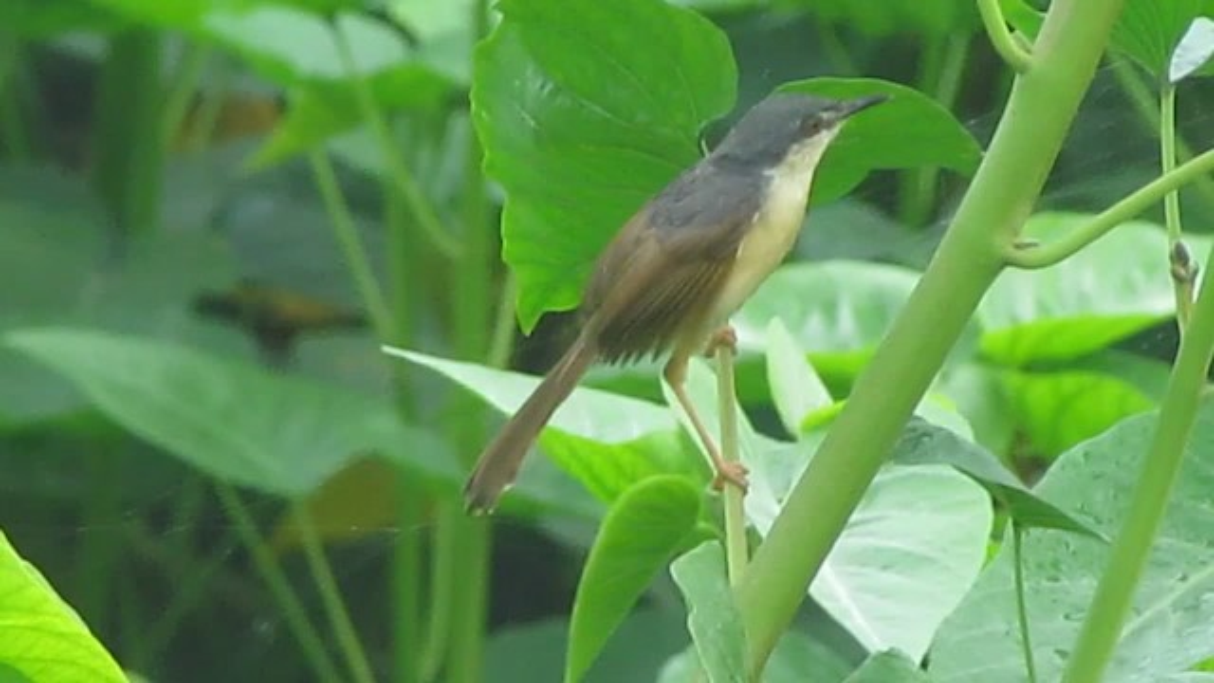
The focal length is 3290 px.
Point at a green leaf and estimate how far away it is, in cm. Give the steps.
Location: (585, 429)
Edge pixels: (387, 350), (702, 471)
Size in the image = √((702 − 387)² + (471 − 350)²) = 337 px
Actual size ≈ 7.0 cm
Distance from the camera = focal length × actual size ÷ size in the image = 3290 × 7.0 ÷ 337 = 68.3 cm
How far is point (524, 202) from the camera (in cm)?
54.5
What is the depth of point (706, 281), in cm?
58.0
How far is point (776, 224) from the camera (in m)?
0.571
